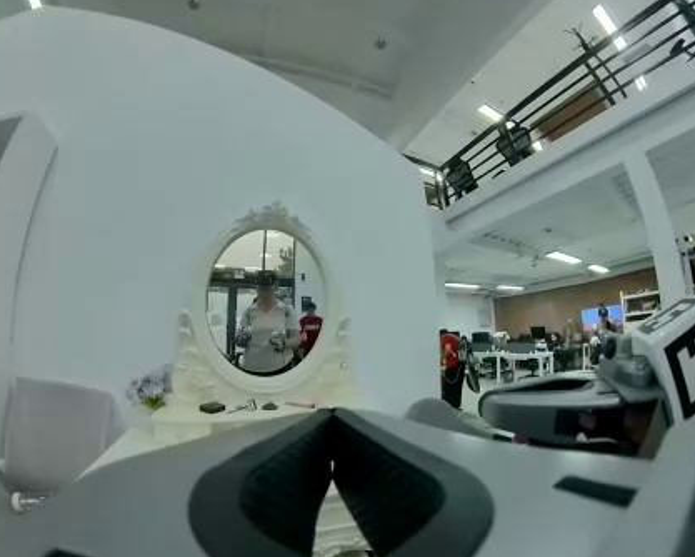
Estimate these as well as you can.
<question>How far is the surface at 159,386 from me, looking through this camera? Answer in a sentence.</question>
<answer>The distance from the camera to the surface at 159,386 is 25.7 in.</answer>
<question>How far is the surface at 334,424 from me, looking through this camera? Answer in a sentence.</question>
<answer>The distance from the camera to the surface at 334,424 is 4.1 in.</answer>
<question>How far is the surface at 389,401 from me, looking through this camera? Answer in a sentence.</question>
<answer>The distance from the camera to the surface at 389,401 is 40.4 in.</answer>
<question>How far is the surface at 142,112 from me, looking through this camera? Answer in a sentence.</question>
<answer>The distance from the camera to the surface at 142,112 is 32.8 in.</answer>
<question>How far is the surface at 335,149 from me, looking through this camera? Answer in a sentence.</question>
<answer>The distance from the camera to the surface at 335,149 is 46.3 in.</answer>
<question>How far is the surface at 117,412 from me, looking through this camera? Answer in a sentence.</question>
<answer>The distance from the camera to the surface at 117,412 is 23.5 in.</answer>
